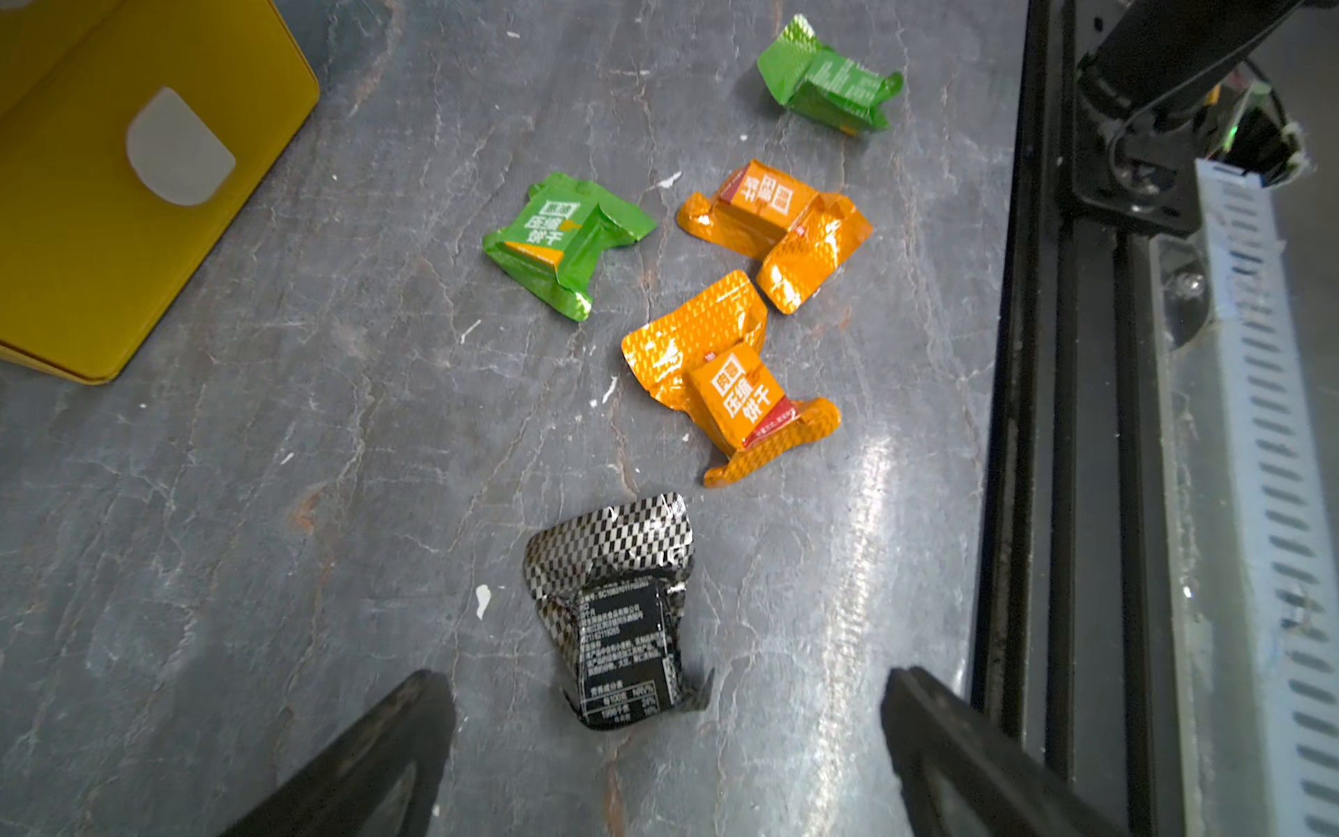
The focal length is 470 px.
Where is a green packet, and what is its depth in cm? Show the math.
Position in the image: (820, 82)
Opposite edges: (770, 47), (883, 115)
Size in the image = √((883 − 770)² + (115 − 47)²) = 132 px
True size ≈ 7.8 cm
Distance = focal length × true size ÷ size in the image = 470 × 7.8 ÷ 132 = 27.8 cm
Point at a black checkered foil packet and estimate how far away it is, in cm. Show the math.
Position in the image: (611, 562)
Opposite edges: (549, 632), (684, 600)
Size in the image = √((684 − 549)² + (632 − 600)²) = 139 px
True size ≈ 5.3 cm
Distance = focal length × true size ÷ size in the image = 470 × 5.3 ÷ 139 = 17.9 cm
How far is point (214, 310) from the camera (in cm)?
22.5
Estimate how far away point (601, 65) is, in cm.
29.5
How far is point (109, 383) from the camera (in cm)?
20.9
